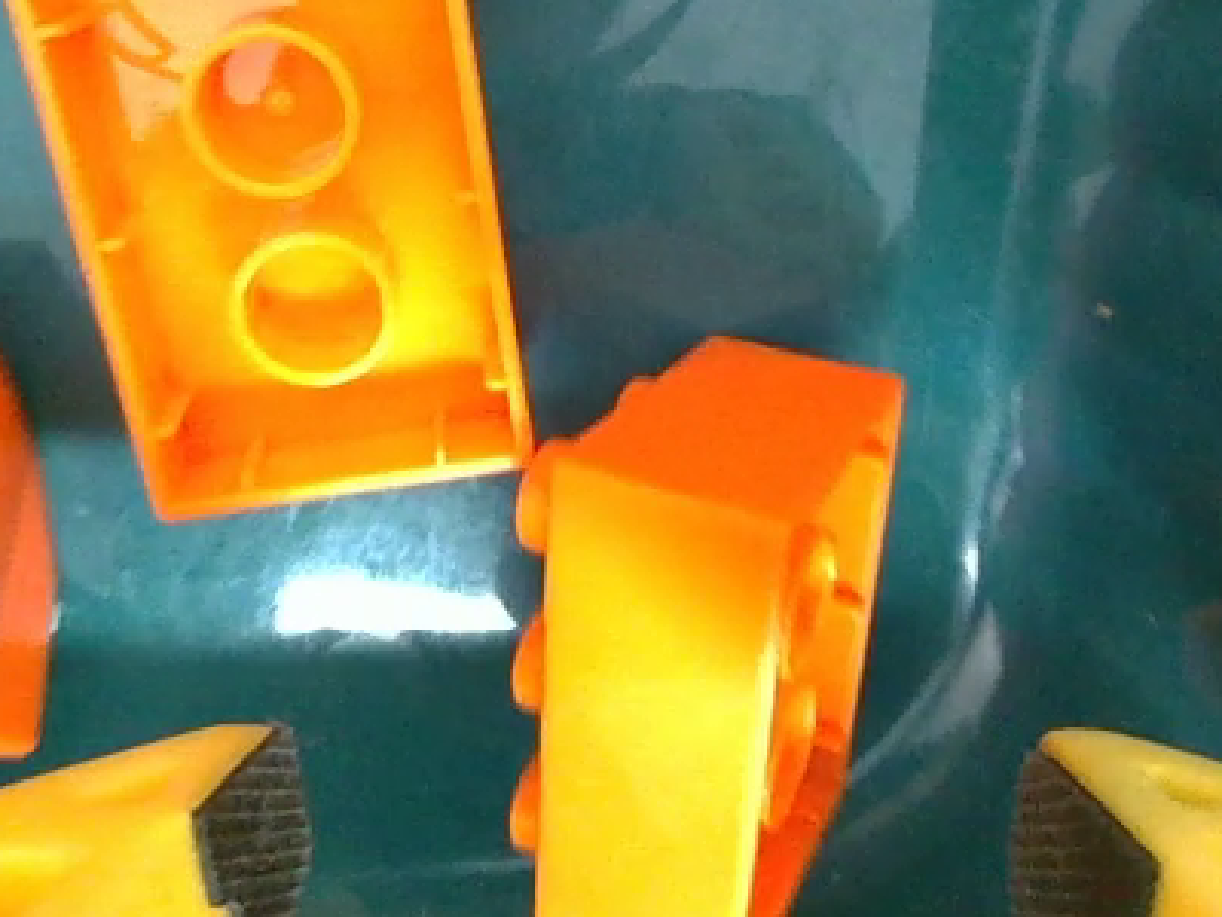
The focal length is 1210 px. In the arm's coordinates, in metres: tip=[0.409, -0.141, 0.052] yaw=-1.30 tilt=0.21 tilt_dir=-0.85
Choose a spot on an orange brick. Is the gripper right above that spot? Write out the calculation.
Orange brick: at (707, 527)
Going straight down, the gripper lands at: (657, 784)
Gap right in the image: about 0.005 m
Gap up in the image: about 0.021 m
Image right, in the arm's axes = (cos(yaw), sin(yaw)) = (cos(-1.30), sin(-1.30)) = (0.267, -0.964)
Image up, in the arm's axes = (-sin(yaw), cos(yaw)) = (0.964, 0.267)
Move = gap right * image right + gap up * image up = 0.005 * (0.267, -0.964) + 0.021 * (0.964, 0.267) = (0.022, 0.001) m
Goal = tip + move = (0.409, -0.141) + (0.022, 0.001) = (0.431, -0.140) m
Length of the move = sqrt(0.022^2 + 0.001^2) = 0.022 m
Lined up (within 0.02 m)? 0.022 >= 0.02, so no
